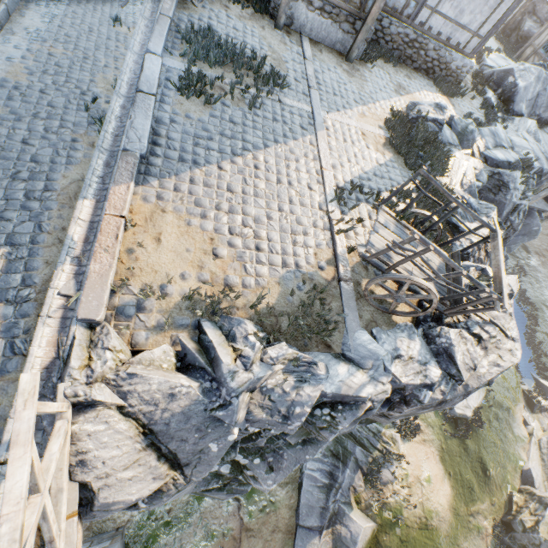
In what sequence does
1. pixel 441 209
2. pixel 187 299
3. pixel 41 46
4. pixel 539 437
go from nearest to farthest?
pixel 187 299
pixel 441 209
pixel 41 46
pixel 539 437

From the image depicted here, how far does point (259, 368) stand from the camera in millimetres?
3773

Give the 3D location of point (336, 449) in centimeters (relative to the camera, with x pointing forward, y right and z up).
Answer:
(1049, 238, -671)

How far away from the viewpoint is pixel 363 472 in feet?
35.2

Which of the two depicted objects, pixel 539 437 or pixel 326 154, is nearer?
pixel 326 154

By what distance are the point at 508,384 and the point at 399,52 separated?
1953 centimetres

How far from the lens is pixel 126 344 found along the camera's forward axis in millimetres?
3623

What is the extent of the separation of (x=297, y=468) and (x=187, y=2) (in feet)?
49.1

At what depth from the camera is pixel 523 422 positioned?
17312mm

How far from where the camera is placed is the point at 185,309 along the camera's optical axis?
13.4ft

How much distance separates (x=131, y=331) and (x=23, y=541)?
2113 mm

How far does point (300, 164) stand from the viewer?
6359mm

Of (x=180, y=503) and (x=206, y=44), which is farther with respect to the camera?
(x=180, y=503)

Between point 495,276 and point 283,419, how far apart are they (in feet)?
13.0

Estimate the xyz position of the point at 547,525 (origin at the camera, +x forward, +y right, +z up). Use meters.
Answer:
(12.42, 12.40, -11.39)

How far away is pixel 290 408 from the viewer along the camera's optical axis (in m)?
3.92

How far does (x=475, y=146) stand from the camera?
375 inches

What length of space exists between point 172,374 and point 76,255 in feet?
7.16

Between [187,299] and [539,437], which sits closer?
[187,299]

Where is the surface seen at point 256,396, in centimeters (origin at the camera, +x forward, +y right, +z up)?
(380, -24, -170)

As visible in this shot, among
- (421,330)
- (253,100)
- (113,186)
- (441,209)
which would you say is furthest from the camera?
(253,100)

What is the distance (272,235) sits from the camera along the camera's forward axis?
5230 millimetres

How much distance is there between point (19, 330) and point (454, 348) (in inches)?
262
